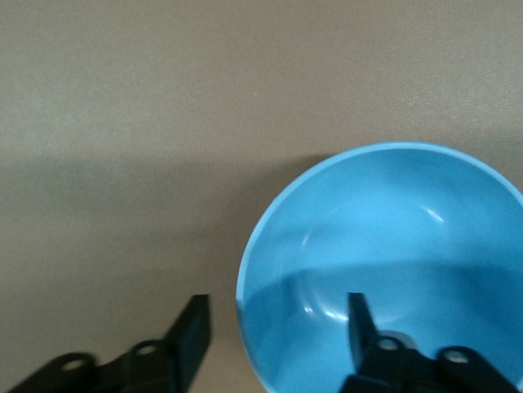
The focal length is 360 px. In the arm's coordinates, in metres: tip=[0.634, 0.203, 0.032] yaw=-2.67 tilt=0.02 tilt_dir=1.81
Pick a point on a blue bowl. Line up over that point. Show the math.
Blue bowl: at (397, 268)
Going straight down, the gripper lands at: (281, 294)
Offset right in the image ~ 0.063 m
Offset up in the image ~ 0.006 m
Image right, in the arm's axes = (cos(yaw), sin(yaw)) = (cos(-2.67), sin(-2.67)) = (-0.891, -0.454)
Image up, in the arm's axes = (-sin(yaw), cos(yaw)) = (0.454, -0.891)
Move = offset right * image right + offset up * image up = 0.063 * (-0.891, -0.454) + 0.006 * (0.454, -0.891) = (-0.053, -0.034) m
Target = tip + move = (0.634, 0.203) + (-0.053, -0.034) = (0.581, 0.169) m
Length of the move = sqrt((-0.053)**2 + (-0.034)**2) = 0.063 m
Lined up before moving (within 0.02 m)? 0.063 >= 0.02, so no
